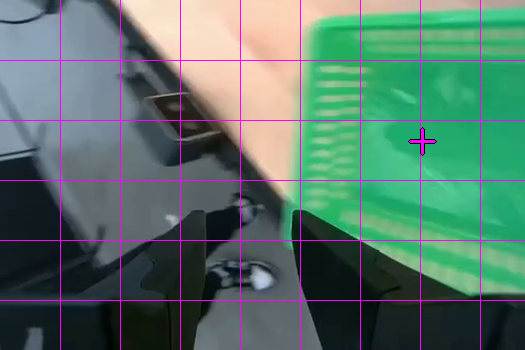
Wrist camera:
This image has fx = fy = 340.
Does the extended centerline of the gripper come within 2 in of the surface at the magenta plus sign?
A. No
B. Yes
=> A.
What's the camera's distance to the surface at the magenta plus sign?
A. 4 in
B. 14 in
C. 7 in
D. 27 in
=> C.
